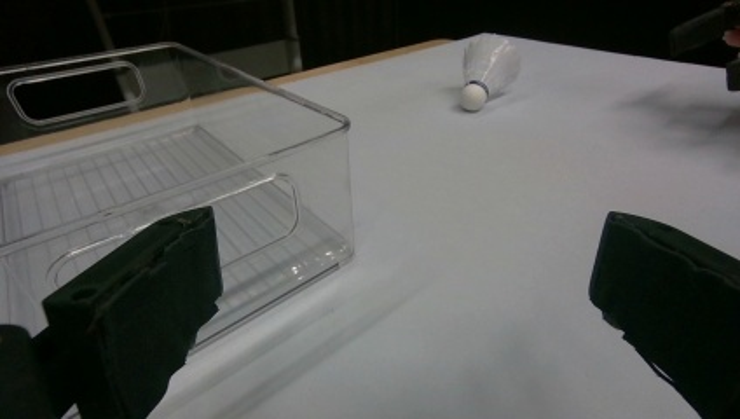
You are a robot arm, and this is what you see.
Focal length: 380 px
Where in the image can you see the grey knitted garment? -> not visible
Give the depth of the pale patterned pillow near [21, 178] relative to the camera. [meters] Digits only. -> not in the image
The bin near [175, 201] is how far from the camera? [meters] Digits only. -> 0.124
